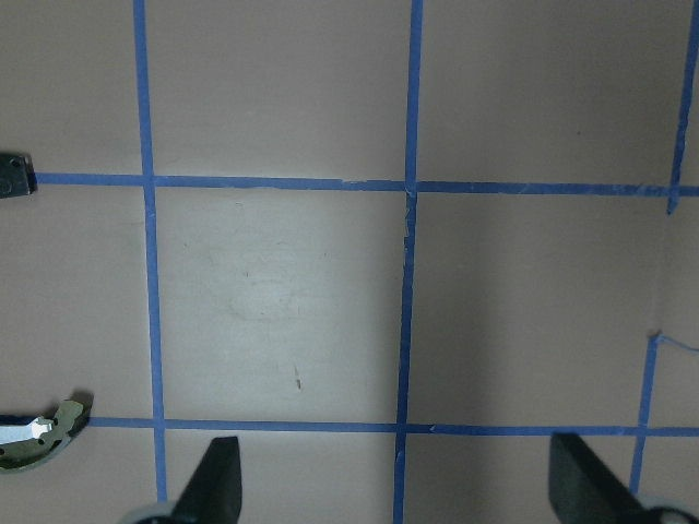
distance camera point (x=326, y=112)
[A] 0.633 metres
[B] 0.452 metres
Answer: B
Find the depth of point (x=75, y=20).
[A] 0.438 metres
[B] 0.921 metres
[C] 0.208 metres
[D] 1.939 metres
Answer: A
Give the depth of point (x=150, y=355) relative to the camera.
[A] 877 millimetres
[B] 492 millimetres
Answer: B
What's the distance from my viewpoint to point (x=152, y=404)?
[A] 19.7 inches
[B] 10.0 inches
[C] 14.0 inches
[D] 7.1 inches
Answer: A
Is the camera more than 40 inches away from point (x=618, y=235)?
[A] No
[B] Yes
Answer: A
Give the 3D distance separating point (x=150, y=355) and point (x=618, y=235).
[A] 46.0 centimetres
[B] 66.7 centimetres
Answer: A
